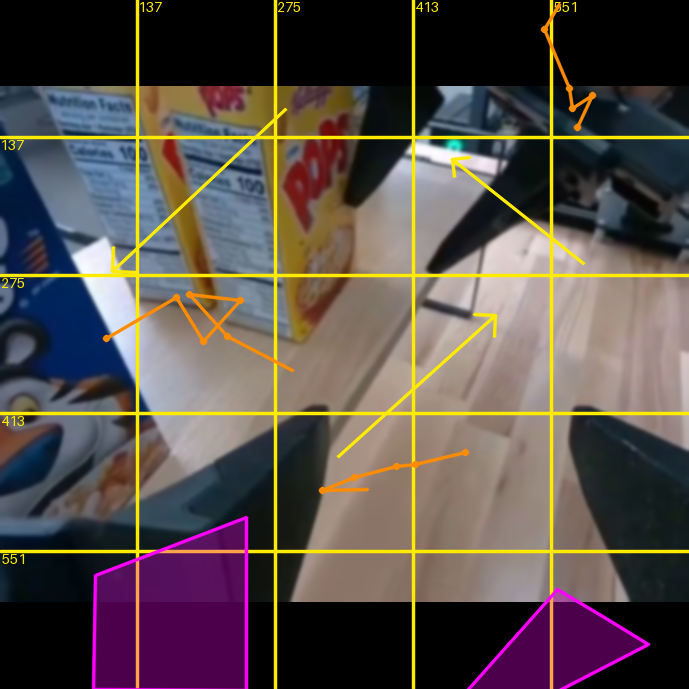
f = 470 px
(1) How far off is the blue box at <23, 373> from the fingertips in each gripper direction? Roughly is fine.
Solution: 11 centimetres to the left, 1 centimetre up, 1 centimetre forward.
